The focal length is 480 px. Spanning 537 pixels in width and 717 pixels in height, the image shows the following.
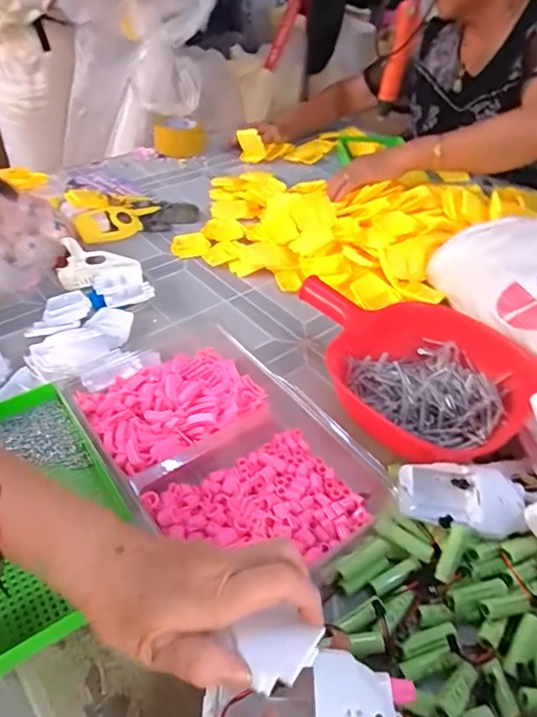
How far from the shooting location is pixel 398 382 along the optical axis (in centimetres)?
53.9

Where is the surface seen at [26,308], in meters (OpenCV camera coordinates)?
(-0.343, -0.070, 0.653)

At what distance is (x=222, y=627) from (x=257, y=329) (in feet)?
1.466

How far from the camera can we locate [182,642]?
0.250 metres

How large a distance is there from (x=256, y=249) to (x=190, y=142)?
1.662ft

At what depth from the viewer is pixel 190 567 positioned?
278mm

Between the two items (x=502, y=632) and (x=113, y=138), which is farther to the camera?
(x=113, y=138)

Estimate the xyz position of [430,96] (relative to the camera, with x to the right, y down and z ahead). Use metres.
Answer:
(0.361, -0.585, 1.131)

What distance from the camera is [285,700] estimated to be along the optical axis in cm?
28.1

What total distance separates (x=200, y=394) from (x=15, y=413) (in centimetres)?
20.0

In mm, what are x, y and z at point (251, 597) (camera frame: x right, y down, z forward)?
(-10, 138, 267)

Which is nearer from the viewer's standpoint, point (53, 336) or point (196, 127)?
point (53, 336)

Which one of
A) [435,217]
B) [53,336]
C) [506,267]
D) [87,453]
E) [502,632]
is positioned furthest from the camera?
[435,217]

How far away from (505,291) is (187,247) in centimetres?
47.6

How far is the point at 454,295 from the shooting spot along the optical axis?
2.285ft

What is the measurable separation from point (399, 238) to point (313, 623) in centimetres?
61.0

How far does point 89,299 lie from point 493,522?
1.782 ft

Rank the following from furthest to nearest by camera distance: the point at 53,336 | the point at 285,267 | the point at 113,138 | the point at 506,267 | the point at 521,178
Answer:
1. the point at 113,138
2. the point at 521,178
3. the point at 285,267
4. the point at 506,267
5. the point at 53,336

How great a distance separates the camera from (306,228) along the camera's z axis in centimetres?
80.0

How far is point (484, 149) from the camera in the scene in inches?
31.66

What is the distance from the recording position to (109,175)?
0.980m

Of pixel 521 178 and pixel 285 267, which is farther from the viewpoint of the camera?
pixel 521 178

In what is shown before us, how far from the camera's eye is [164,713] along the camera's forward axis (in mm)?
330
